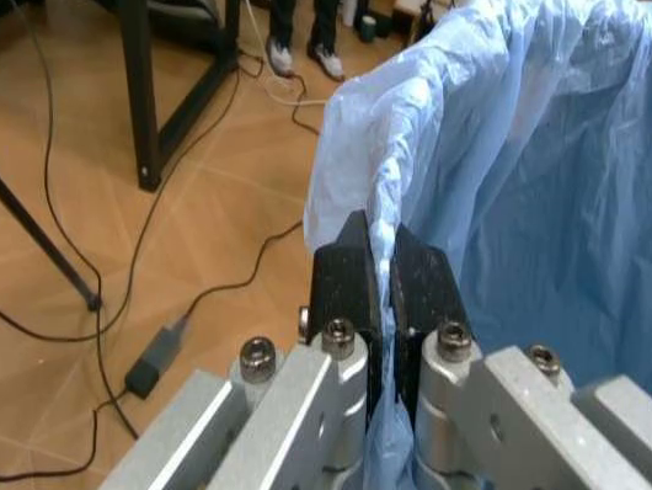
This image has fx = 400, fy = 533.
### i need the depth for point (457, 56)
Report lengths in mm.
It's 134 mm away.

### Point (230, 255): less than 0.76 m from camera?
No.

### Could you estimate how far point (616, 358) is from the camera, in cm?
20.0 cm, roughly.

